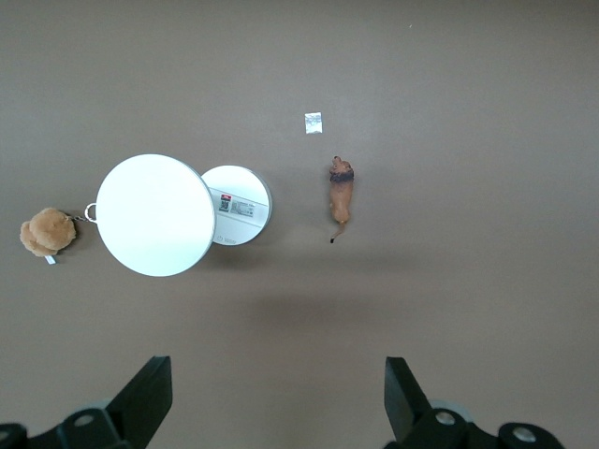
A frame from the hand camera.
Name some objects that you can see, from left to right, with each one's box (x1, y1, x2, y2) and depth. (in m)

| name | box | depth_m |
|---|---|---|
| brown toy animal | [20, 208, 76, 257] | 0.543 |
| white round base | [202, 166, 271, 245] | 0.534 |
| silver square sticker | [305, 112, 323, 134] | 0.540 |
| brown toy animal | [329, 156, 354, 243] | 0.483 |

